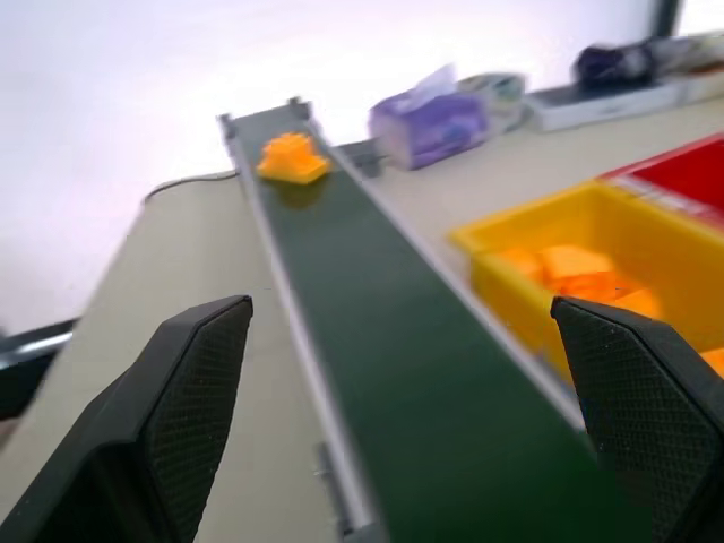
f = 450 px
**What's the distance from my viewpoint to the small yellow-orange plastic block at (292, 156)?**
Estimated at 39.5 centimetres.

**What distance separates pixel (658, 454) from the camera?**
Estimated at 6.8 centimetres.

**How far away from the viewer does pixel (191, 523) sit?**
6.9 centimetres, roughly.

**When you look at this photo, can you tell me which of the two, pixel (559, 311) or pixel (178, 405), is positioned farther away from the camera that took it?**
Pixel (559, 311) is the more distant one.

**Pixel (368, 209) and pixel (544, 295): which of them is farther from the lens?**
Pixel (368, 209) is more distant.

**how far between pixel (368, 209) and pixel (272, 203)**
8.7 centimetres or so.

